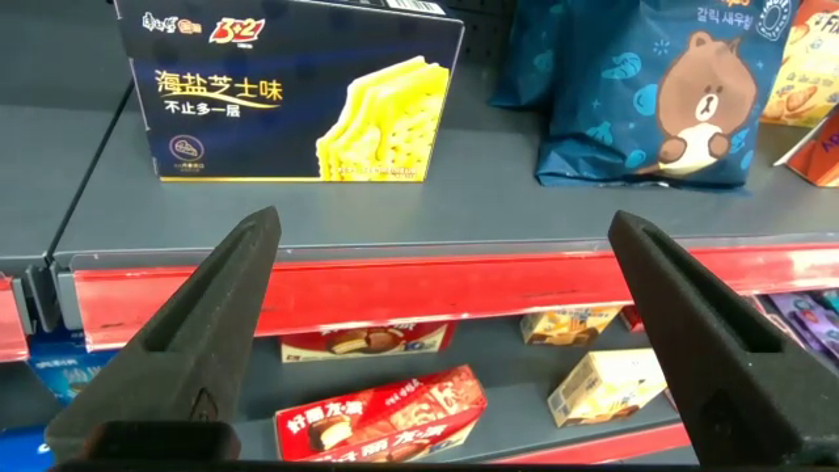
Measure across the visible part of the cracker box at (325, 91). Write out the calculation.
True size ≈ 16.7 cm
Endpoints: (136, 91), (447, 91)
Size in pixels = 447 - 136 = 311 px
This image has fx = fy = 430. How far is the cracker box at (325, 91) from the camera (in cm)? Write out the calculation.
Distance from the camera = focal length · true size / size in pixels = 430 · 16.7 / 311 = 23.1 cm
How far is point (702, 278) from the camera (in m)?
0.09
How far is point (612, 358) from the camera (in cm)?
61.5
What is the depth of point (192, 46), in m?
0.20
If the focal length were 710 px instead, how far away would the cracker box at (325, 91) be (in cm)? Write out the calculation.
Distance from the camera = focal length · true size / size in pixels = 710 · 16.7 / 311 = 38.1 cm
